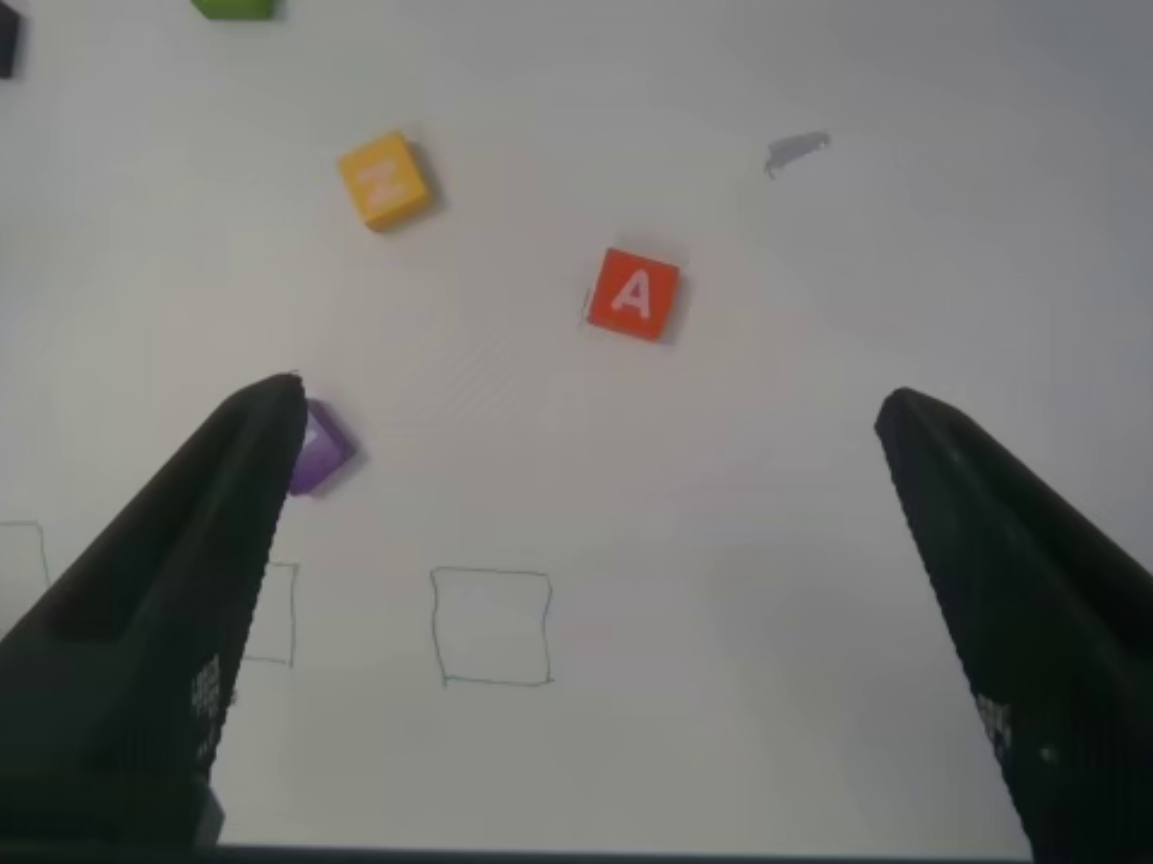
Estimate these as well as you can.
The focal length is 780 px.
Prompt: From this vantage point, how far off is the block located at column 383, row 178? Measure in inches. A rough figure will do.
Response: 12in.

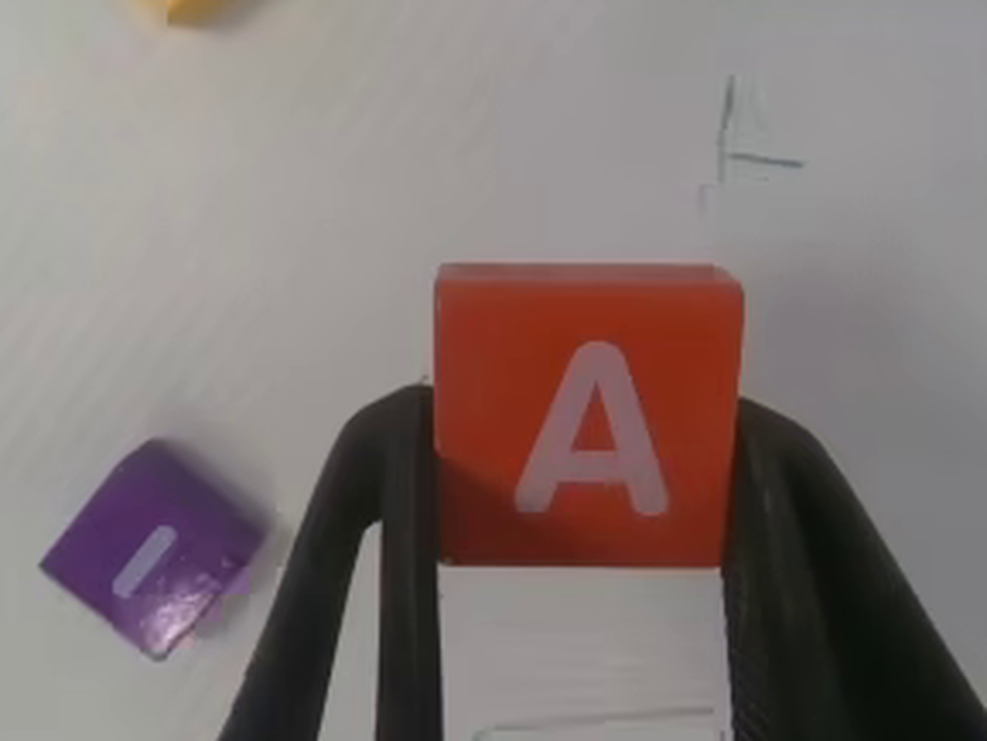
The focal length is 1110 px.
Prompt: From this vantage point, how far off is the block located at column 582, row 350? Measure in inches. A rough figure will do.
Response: 4in.

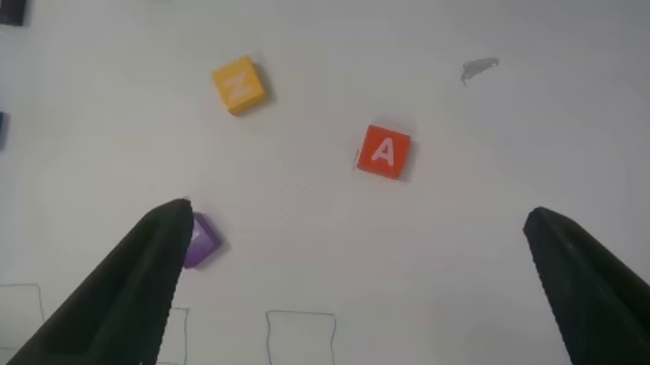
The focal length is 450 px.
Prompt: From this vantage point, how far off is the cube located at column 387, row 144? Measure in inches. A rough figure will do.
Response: 12in.

